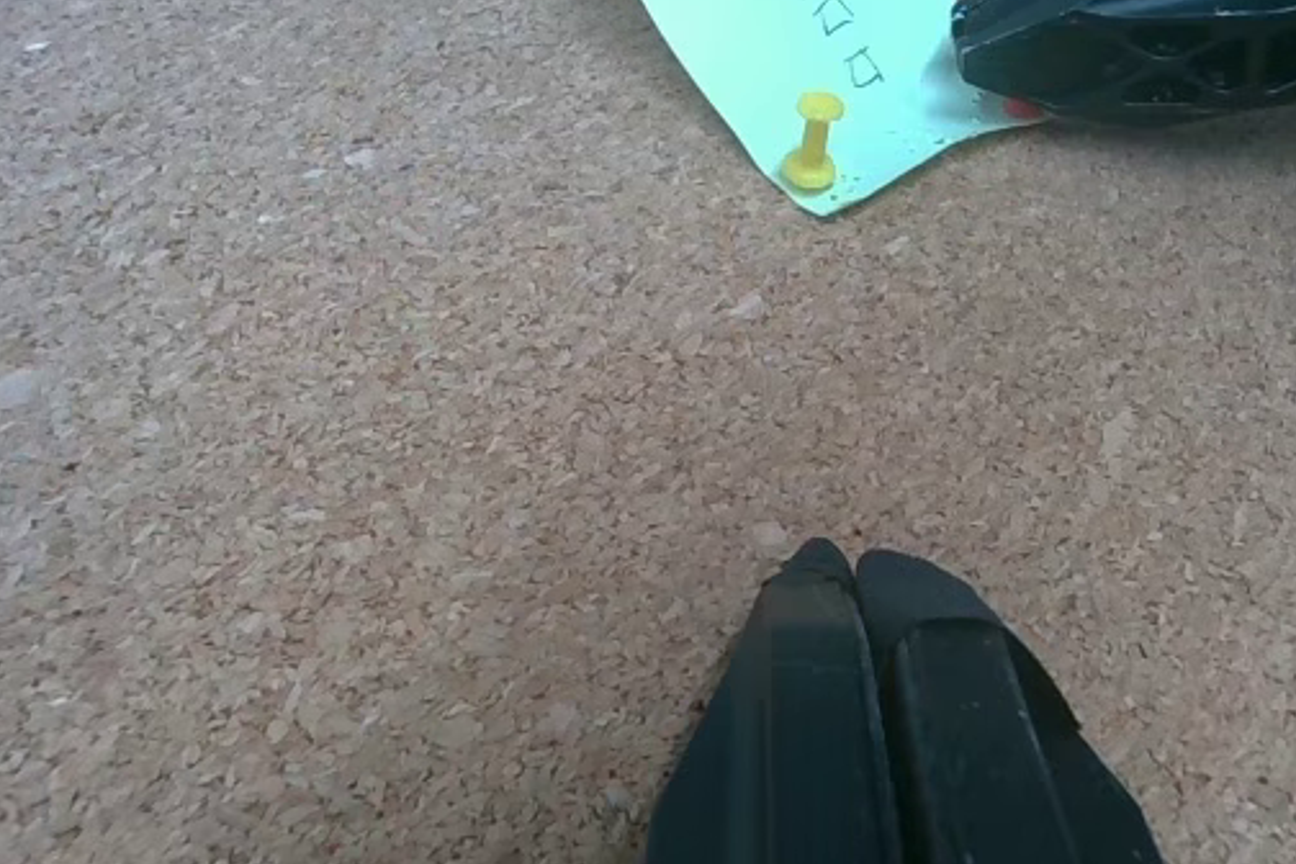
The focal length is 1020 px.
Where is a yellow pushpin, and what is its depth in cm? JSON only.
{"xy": [808, 171], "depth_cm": 14.5}
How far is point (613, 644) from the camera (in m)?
0.101
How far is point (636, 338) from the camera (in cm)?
12.6
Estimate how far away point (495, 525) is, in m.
0.108
